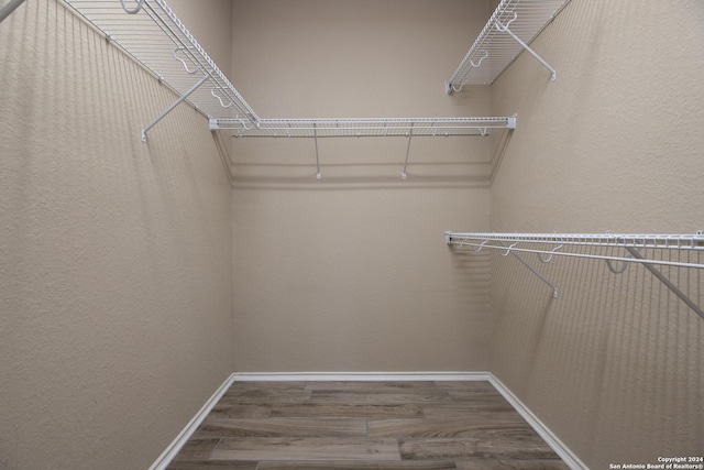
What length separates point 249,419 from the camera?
1.80m

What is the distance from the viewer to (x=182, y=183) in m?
1.64

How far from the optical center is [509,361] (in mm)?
2006

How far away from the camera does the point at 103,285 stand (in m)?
1.12

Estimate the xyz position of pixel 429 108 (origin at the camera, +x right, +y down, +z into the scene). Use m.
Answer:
(0.51, -0.82, 2.27)

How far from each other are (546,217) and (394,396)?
50.5 inches

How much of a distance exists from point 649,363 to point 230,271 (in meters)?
2.08

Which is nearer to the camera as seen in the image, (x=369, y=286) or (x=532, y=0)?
(x=532, y=0)

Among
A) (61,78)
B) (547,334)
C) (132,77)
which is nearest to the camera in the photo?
(61,78)

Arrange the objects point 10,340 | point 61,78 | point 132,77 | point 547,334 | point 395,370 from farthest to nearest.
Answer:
point 395,370, point 547,334, point 132,77, point 61,78, point 10,340

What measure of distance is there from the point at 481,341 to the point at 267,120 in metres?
1.90

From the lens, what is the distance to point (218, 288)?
2.05 meters

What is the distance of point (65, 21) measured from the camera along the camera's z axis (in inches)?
39.0

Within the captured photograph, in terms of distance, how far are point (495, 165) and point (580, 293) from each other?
40.8 inches

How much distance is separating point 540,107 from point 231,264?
197cm

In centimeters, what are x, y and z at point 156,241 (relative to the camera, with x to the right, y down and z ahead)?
(-79, 3, 141)

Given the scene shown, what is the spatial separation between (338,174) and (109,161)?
1.33 metres

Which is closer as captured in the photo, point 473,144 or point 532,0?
point 532,0

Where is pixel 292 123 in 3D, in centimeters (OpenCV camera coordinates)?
(-36, -67, 211)

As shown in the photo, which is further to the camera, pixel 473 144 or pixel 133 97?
pixel 473 144

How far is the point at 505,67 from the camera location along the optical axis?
6.82 feet

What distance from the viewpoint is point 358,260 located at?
227cm

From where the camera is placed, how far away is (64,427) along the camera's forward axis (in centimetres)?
96
